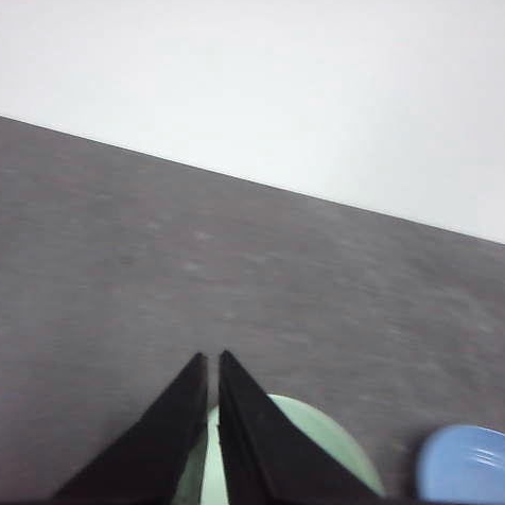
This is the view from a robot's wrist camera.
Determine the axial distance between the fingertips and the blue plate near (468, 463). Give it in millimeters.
The blue plate near (468, 463): 252 mm.

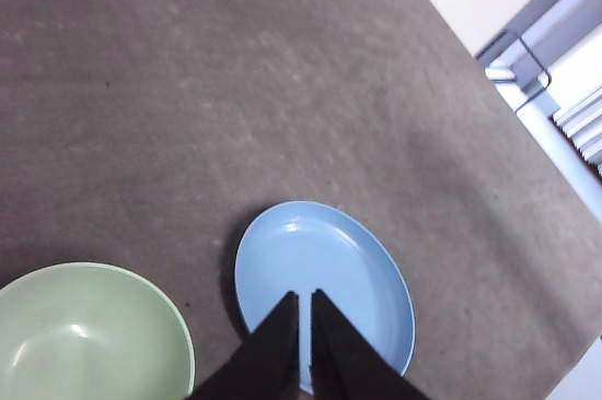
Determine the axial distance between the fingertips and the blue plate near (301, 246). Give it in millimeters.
The blue plate near (301, 246): 356 mm.

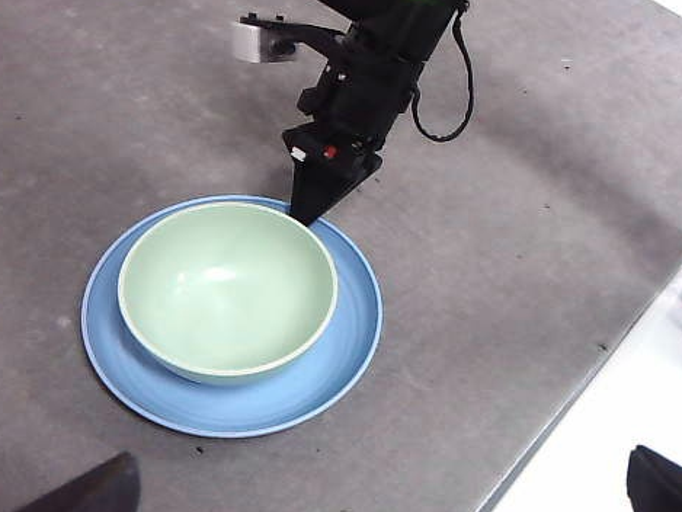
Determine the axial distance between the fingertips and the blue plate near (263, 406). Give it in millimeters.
The blue plate near (263, 406): 287 mm.

